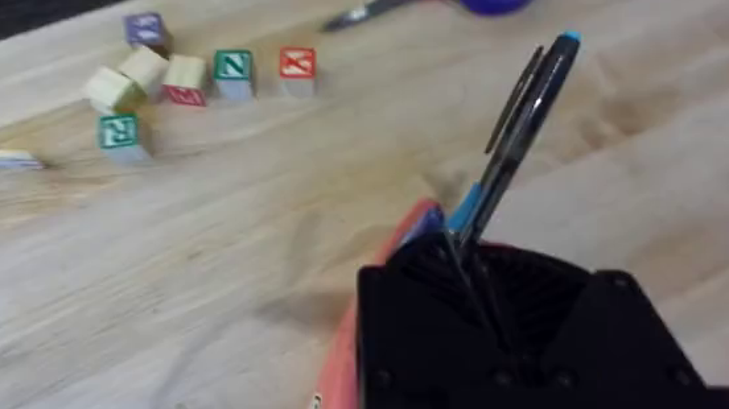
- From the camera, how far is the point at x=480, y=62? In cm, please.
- Roughly 45.8cm
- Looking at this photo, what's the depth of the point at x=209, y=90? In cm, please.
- Roughly 42.2cm
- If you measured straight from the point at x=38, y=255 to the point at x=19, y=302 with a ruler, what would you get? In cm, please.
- Roughly 3.8cm
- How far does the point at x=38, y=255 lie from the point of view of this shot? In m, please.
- Roughly 0.373m
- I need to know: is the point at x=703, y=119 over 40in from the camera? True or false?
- False
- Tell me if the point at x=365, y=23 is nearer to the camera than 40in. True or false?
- True
